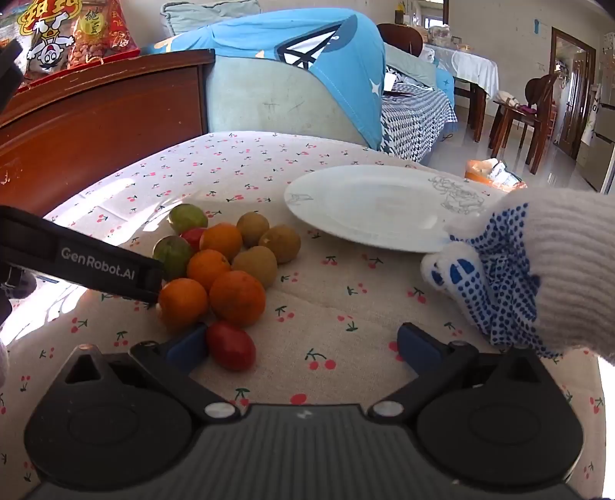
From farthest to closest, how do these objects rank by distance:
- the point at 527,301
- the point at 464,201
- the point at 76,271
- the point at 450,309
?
the point at 464,201 > the point at 450,309 > the point at 527,301 > the point at 76,271

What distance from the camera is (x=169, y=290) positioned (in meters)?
0.136

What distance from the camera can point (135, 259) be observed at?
0.108 m

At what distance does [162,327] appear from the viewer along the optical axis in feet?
0.490

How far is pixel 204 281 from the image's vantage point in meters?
0.156

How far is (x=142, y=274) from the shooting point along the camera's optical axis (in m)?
0.111

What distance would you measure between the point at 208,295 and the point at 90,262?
0.237 ft

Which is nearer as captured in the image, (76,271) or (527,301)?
(76,271)

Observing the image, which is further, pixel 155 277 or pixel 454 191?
pixel 454 191

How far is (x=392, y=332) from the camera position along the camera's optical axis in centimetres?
15.4

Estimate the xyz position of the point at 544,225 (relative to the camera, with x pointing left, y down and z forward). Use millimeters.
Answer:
(-99, -18, 92)

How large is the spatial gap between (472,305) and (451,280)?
0.066 ft

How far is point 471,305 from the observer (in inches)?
5.47

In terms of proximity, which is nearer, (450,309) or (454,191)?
(450,309)

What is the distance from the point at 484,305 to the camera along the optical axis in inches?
5.38

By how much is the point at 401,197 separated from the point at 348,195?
56 mm

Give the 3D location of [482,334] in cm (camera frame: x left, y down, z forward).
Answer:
(-10.1, 4.0, 14.6)

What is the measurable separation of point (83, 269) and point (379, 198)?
24.8cm

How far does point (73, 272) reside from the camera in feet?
0.272

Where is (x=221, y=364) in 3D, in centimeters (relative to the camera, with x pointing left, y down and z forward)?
(4.3, 4.6, 12.5)

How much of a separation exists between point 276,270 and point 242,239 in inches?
1.74

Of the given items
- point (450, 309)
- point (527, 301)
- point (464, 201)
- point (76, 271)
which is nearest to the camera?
point (76, 271)

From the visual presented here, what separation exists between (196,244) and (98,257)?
103 mm
